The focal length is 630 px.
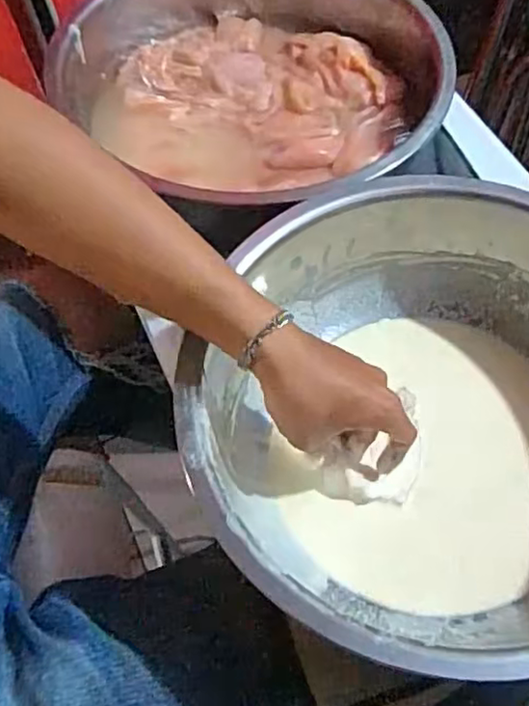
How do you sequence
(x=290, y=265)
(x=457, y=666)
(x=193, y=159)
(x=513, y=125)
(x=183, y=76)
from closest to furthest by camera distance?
1. (x=457, y=666)
2. (x=290, y=265)
3. (x=193, y=159)
4. (x=183, y=76)
5. (x=513, y=125)

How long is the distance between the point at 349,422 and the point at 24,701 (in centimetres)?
25.8

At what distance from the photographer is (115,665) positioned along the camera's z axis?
0.412m

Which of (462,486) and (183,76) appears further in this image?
(183,76)

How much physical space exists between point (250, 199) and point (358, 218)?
0.301 ft

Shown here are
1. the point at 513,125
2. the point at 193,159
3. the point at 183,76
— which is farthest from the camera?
the point at 513,125

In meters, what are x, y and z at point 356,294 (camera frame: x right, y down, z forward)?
(0.084, -0.051, 0.567)

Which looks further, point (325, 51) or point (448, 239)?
point (325, 51)

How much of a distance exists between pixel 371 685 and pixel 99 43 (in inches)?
26.83

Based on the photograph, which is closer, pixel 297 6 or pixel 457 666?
pixel 457 666

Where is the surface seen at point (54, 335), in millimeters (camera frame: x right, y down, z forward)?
(-205, -16, 664)

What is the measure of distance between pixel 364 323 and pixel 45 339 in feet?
1.027

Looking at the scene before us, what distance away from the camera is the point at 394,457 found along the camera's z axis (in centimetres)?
47.7

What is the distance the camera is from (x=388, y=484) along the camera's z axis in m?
0.488

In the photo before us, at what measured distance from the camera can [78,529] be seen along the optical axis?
603mm

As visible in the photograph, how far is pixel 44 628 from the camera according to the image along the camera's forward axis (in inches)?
16.70

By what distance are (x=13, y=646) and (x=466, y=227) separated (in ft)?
1.498

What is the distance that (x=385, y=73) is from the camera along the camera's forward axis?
26.66 inches

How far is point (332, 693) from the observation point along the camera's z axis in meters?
0.423

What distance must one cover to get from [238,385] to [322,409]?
0.120 m

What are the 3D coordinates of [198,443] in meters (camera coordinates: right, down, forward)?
(-0.039, 0.057, 0.397)

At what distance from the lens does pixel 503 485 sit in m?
0.518

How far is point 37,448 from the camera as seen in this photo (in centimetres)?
59.7
